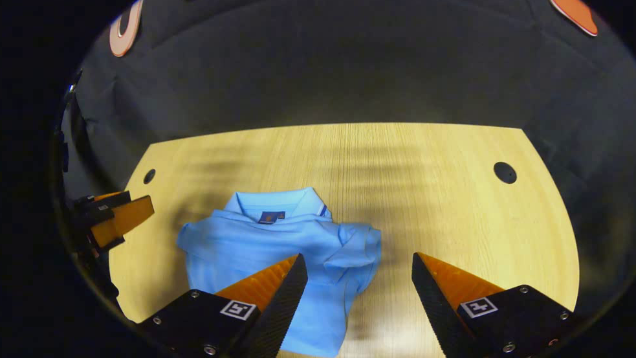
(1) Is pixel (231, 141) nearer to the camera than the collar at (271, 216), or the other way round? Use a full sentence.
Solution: Looking at the collar at (271, 216) and pixel (231, 141), what sits nearer the lens is the collar at (271, 216).
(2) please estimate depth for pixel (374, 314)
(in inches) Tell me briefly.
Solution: Pixel (374, 314) has a depth from the camera of 7.6 in.
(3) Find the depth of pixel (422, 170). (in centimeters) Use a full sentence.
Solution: The estimated depth of pixel (422, 170) from the camera is 31.2 cm.
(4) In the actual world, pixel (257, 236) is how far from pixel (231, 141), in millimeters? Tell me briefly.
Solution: The distance from pixel (257, 236) to pixel (231, 141) is 290 mm.
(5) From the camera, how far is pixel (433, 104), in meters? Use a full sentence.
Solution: Seen from the camera, pixel (433, 104) lies at a depth of 0.326 m.
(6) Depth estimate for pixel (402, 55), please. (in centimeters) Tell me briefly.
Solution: Pixel (402, 55) lies at roughly 23.6 cm from the camera.
